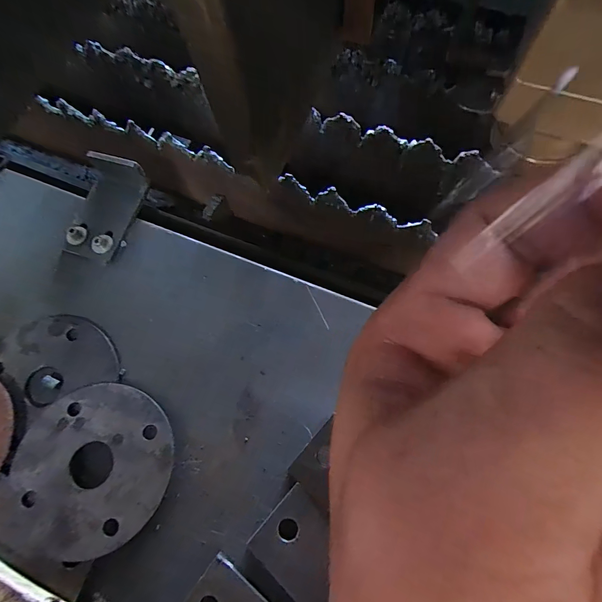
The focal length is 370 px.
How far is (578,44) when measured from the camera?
11.8cm

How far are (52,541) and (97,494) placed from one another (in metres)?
0.04

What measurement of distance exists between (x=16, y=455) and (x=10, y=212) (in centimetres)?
23.3

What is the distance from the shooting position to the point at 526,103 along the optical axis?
14.1 cm

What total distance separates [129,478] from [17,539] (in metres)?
0.08

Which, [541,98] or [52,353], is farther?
[52,353]

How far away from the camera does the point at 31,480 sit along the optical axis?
9.87 inches

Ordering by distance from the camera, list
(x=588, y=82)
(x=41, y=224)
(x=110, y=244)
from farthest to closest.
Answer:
(x=41, y=224) > (x=110, y=244) > (x=588, y=82)

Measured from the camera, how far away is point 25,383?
0.932 ft

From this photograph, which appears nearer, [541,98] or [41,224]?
[541,98]

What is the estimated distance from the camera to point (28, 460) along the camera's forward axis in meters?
0.26

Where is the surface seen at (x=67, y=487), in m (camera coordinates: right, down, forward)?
(-0.156, 0.124, 0.248)

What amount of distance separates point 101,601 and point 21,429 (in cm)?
12.8

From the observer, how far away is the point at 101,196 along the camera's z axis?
0.34m

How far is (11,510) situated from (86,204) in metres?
0.24

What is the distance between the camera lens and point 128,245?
1.051 ft

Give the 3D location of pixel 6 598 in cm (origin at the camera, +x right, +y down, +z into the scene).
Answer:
(-17.6, 17.7, 22.2)

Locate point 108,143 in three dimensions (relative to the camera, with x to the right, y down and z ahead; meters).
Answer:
(-0.208, -0.170, 0.403)

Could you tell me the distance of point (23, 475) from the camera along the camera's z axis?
253 mm

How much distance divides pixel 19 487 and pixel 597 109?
14.70 inches

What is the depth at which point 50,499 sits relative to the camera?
0.808 feet

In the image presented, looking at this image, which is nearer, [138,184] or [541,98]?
[541,98]

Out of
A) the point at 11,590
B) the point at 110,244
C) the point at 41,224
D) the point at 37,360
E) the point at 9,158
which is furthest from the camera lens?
the point at 41,224
